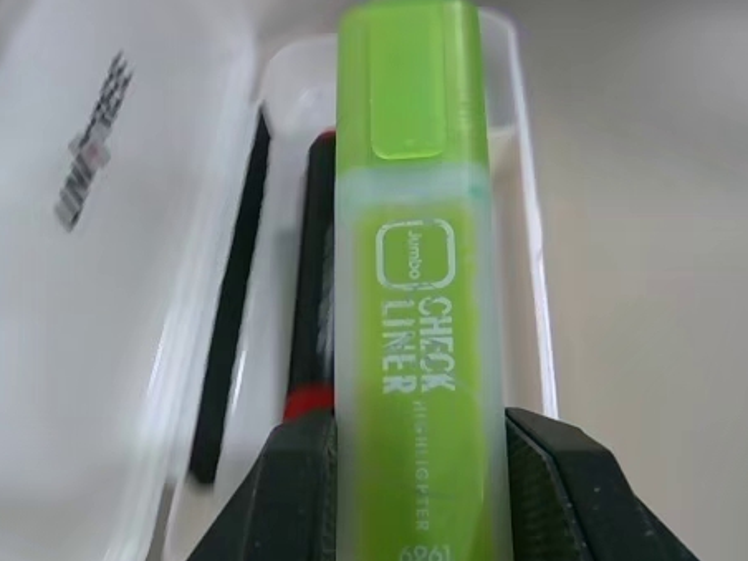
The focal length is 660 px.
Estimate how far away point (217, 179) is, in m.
0.188
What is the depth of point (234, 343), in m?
0.171
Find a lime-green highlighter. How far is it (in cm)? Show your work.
Position in the image: (422, 353)
Endpoints: (334, 347), (500, 346)
Apparent size = √((500 − 334)² + (347 − 346)²) = 166 px
Real size ≈ 2.5 cm
Depth = focal length × real size / apparent size = 660 × 2.5 / 166 = 9.9 cm
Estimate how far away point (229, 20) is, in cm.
21.3
